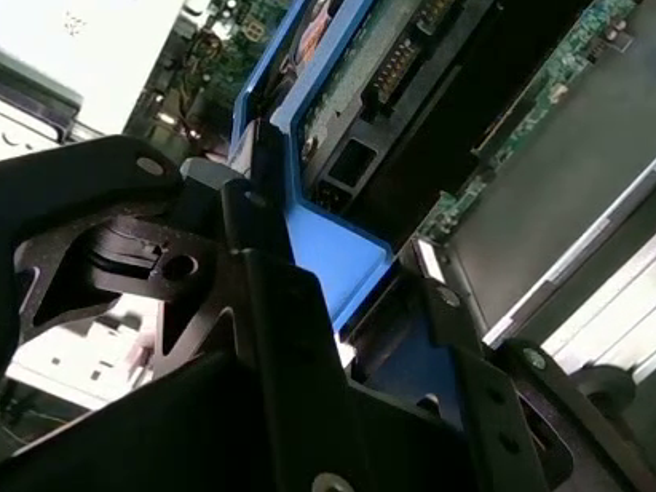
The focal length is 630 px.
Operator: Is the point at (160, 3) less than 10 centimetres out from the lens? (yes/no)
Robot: no
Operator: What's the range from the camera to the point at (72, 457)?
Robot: approx. 6.3 centimetres
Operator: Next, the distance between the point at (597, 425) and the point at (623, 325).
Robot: approx. 52.7 centimetres
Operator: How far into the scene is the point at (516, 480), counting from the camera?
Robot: approx. 8.5 centimetres
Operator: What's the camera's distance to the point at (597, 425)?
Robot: approx. 11.5 centimetres
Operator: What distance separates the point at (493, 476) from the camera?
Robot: approx. 8.3 centimetres
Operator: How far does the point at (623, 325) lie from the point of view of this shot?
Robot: approx. 59.3 centimetres
